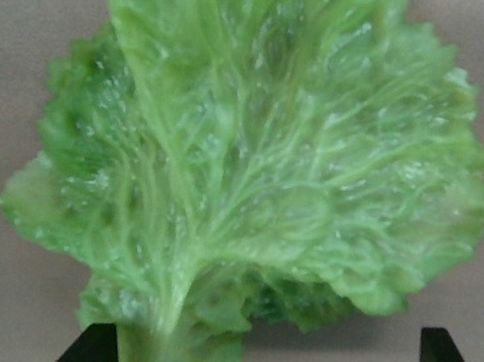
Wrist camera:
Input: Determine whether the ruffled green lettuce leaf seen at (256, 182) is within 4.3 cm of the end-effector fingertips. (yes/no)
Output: no
